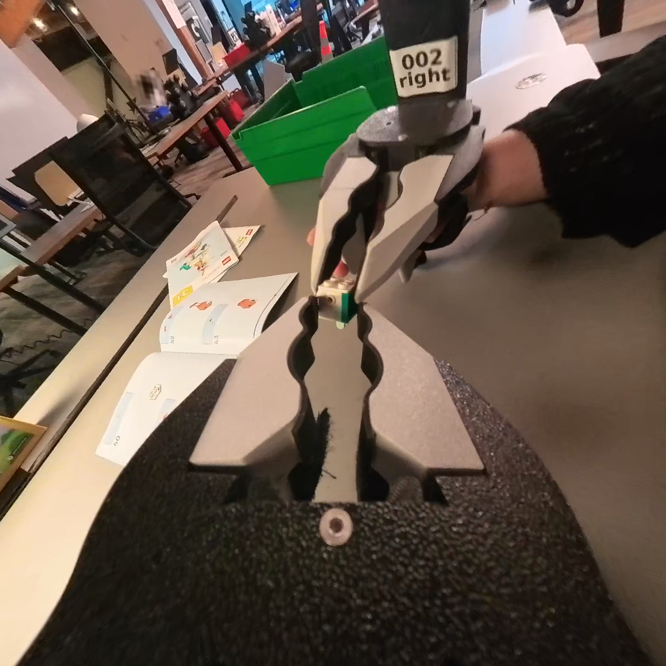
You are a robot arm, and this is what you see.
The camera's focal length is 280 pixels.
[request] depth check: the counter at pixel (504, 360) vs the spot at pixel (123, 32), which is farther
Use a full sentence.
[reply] Looking at the counter at pixel (504, 360) and the spot at pixel (123, 32), the one further back is the spot at pixel (123, 32).
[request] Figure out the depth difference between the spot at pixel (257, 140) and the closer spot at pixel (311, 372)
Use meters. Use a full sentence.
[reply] The distance from the camera to the spot at pixel (257, 140) exceeds that to the spot at pixel (311, 372) by 0.22 m.
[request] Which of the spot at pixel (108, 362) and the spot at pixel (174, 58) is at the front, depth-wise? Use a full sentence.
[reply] Between the spot at pixel (108, 362) and the spot at pixel (174, 58), the lens is nearest to the spot at pixel (108, 362).
